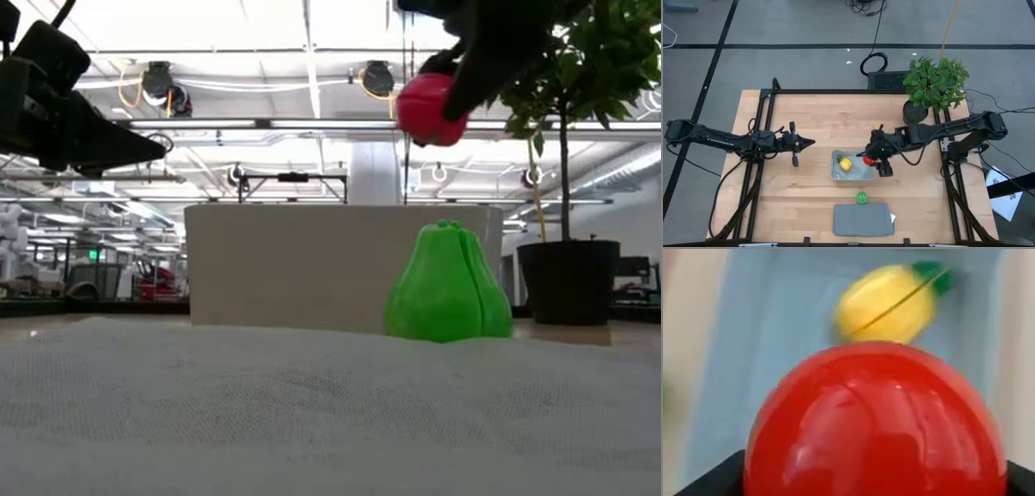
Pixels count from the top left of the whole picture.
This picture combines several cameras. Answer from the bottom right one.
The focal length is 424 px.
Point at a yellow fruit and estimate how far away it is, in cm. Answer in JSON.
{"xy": [888, 302], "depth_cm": 23.3}
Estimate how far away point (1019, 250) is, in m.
0.283
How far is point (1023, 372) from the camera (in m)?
0.267
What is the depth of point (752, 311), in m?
0.254
